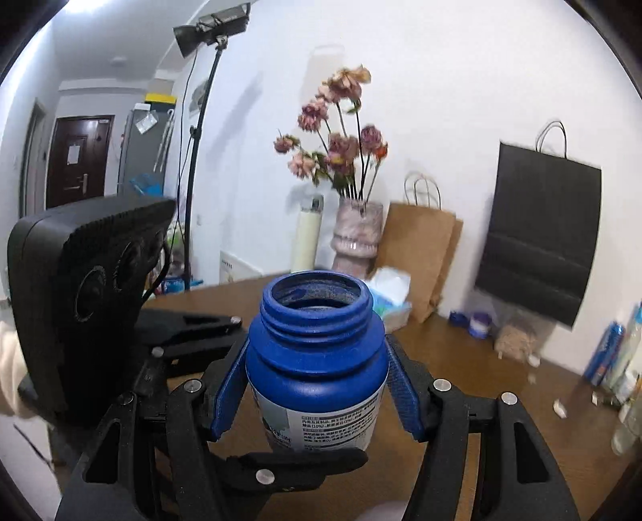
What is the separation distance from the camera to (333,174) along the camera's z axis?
24.91 inches

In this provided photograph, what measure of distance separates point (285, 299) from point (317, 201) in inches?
21.44

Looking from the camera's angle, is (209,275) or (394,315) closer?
(394,315)

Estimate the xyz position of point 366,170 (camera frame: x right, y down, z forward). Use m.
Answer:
(0.128, -0.261, 0.585)

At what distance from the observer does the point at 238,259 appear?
1.235m

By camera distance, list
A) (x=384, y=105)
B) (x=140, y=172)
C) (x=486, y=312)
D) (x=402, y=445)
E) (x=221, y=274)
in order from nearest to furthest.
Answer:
(x=402, y=445), (x=486, y=312), (x=384, y=105), (x=221, y=274), (x=140, y=172)

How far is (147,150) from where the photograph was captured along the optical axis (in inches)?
75.04

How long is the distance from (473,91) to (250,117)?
1031 millimetres

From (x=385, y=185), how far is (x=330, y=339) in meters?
0.668

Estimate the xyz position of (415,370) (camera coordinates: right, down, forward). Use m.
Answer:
(0.037, 0.037, 0.082)

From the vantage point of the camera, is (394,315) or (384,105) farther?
(384,105)

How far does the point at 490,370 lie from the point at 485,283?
0.174 meters

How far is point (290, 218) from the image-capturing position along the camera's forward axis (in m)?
0.936

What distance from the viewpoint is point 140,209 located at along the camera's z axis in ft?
0.231

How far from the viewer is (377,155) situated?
43.8 cm

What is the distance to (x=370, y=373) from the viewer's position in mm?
82

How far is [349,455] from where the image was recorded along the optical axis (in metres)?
0.083
